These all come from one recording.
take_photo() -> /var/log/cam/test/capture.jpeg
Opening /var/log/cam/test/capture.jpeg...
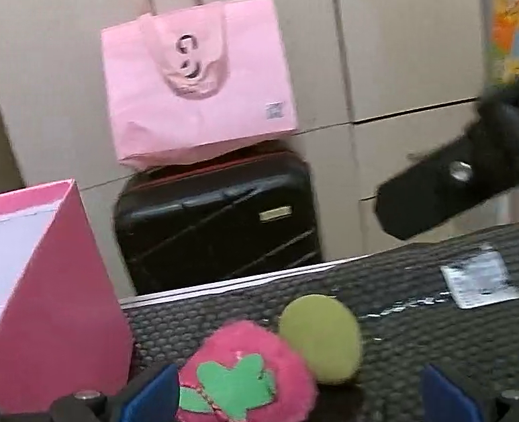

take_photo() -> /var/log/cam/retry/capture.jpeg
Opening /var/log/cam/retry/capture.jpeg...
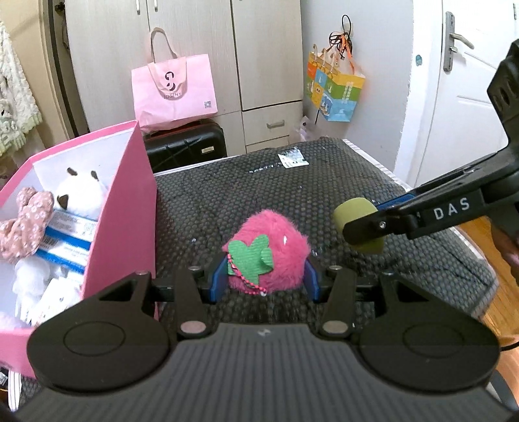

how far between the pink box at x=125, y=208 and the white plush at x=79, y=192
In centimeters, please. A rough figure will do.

About 14 cm, straight-line.

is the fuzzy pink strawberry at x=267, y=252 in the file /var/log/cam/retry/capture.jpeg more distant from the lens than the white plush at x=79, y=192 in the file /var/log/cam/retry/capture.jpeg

no

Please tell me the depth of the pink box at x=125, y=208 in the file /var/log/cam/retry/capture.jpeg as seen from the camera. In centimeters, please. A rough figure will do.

Looks like 17 cm.

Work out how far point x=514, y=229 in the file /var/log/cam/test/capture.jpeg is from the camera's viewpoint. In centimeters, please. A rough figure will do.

Roughly 33 cm.

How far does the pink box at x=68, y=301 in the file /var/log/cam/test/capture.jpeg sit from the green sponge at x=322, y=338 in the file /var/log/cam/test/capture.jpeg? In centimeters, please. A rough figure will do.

Around 12 cm.

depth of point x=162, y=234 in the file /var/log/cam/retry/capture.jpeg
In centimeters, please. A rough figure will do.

Roughly 27 cm.

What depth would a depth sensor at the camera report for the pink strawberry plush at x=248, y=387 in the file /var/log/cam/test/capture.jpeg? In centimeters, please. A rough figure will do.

It's about 21 cm away.

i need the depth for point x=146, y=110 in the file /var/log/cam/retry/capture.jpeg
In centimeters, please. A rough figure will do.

It's 78 cm away.

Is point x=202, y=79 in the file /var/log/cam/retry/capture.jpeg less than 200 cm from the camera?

yes

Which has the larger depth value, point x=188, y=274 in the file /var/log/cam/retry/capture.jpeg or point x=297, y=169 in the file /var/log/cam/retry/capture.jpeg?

Point x=297, y=169 in the file /var/log/cam/retry/capture.jpeg.

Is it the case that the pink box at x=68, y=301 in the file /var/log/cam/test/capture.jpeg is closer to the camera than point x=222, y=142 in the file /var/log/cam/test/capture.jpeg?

yes

